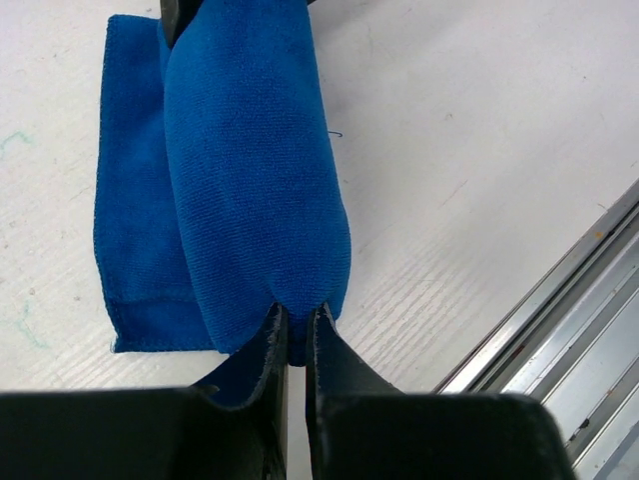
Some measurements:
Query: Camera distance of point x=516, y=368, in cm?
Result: 18.7 centimetres
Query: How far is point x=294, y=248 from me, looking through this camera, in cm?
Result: 13.3 centimetres
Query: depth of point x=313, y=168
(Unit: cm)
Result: 13.7 centimetres
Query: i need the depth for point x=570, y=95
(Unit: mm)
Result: 217 millimetres
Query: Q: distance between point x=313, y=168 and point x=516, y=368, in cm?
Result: 13.9 centimetres
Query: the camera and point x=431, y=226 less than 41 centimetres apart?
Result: yep
